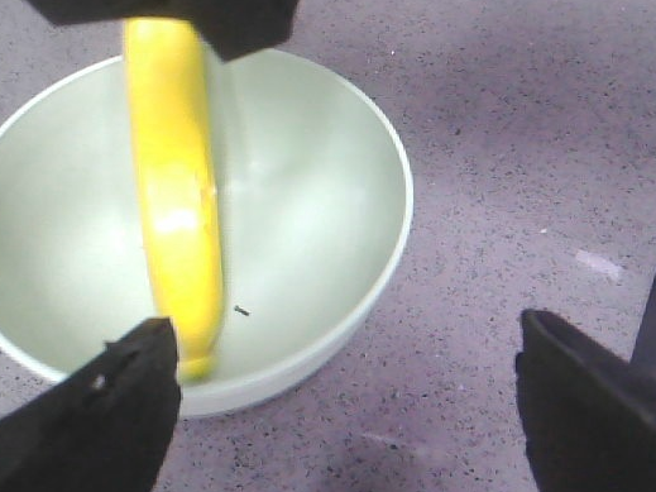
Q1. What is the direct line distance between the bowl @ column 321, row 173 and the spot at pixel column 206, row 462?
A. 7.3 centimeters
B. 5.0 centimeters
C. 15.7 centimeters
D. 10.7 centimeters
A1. C

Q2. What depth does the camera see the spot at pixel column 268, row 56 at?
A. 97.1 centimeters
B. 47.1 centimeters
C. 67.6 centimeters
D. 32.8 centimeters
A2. D

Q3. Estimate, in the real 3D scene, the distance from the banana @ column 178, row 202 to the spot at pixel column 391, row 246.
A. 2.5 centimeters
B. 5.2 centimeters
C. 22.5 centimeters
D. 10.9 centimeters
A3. D

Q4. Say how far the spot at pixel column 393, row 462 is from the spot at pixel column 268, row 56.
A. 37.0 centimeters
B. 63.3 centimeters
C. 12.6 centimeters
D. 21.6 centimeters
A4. D

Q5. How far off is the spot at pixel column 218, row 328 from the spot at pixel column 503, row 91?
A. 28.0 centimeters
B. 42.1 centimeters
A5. A

